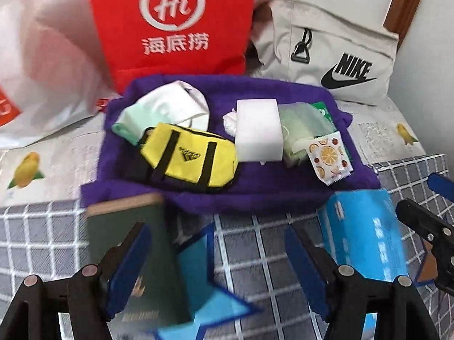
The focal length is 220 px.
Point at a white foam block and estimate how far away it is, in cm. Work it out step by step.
Position in the image: (258, 130)
Opposite edges: (235, 132), (282, 130)
Size in pixels = sqrt((282 - 235)**2 + (132 - 130)**2) = 47 px
Real size ~ 5.2 cm
Distance = focal length * real size / size in pixels = 220 * 5.2 / 47 = 24.3 cm
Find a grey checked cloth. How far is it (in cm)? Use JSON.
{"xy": [258, 278], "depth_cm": 21.6}
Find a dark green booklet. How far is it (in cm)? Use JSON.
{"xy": [158, 260], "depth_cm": 16.6}
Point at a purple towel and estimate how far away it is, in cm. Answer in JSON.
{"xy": [258, 195], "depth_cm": 22.8}
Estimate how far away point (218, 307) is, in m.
0.198
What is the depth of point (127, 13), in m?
0.229
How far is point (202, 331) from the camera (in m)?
0.182
